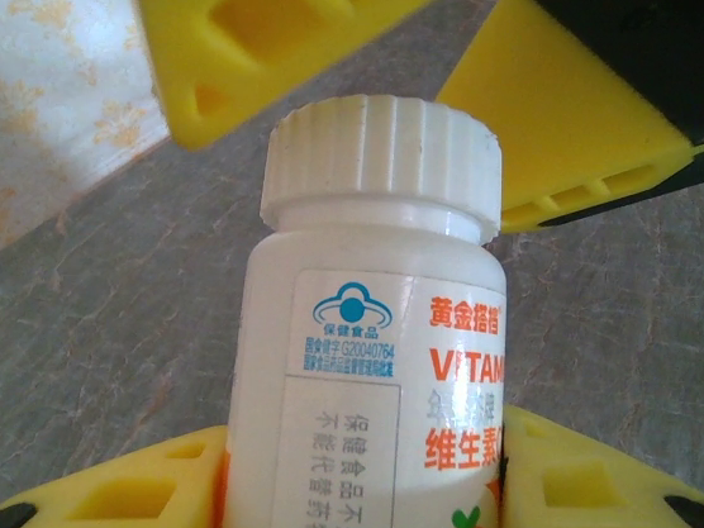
<question>Estimate depth: the white pill bottle at pixel (360,370).
Options: 0.06 m | 0.12 m</question>
<answer>0.06 m</answer>
<question>I'd like the distance from the camera to the ribbed white cap at pixel (383,161).
Options: 0.04 m | 0.03 m | 0.07 m | 0.02 m</question>
<answer>0.07 m</answer>
<question>Of point (597,157) and point (603,372), which is a longer way from the camera?
Options: point (603,372) | point (597,157)</question>
<answer>point (603,372)</answer>
<question>In this photo, does point (629,239) lie less than 0.2 m from the point the shot was taken from?
Options: Yes | No</question>
<answer>No</answer>
<question>Of the two, point (643,113) and point (358,242), which is closest to the camera?
Options: point (643,113) | point (358,242)</question>
<answer>point (358,242)</answer>
